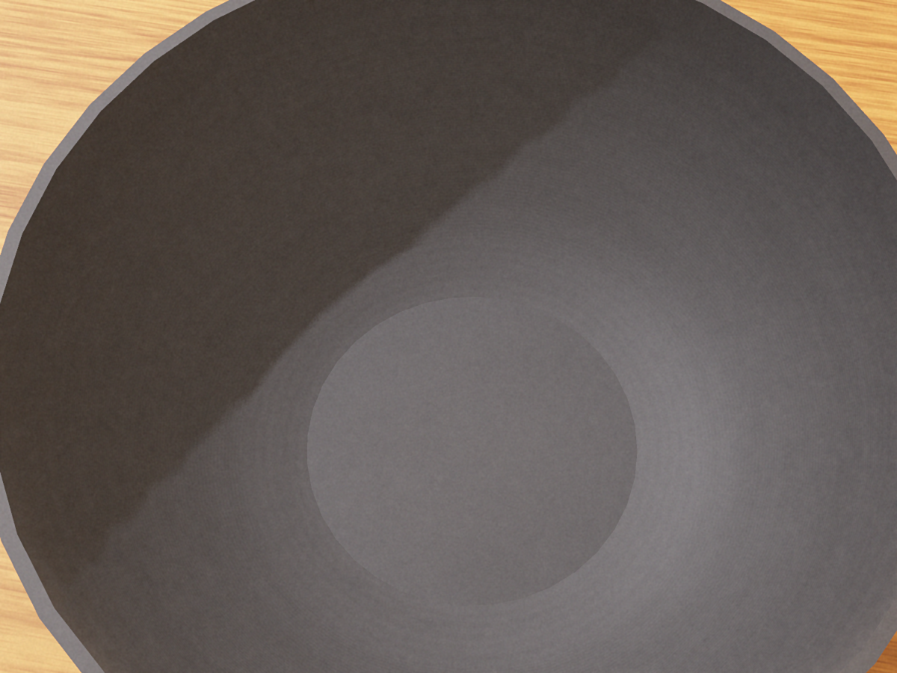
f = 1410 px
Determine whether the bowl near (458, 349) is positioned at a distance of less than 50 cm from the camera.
yep
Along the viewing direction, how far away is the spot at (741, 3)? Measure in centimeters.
About 38.2 cm from the camera.
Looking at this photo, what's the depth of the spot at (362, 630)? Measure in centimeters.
I'd estimate 30.3 cm.
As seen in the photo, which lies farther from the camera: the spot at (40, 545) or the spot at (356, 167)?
The spot at (356, 167) lies farther out.
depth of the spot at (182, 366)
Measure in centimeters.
The depth is 31.8 cm.
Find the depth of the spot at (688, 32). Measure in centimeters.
Around 30.8 cm.
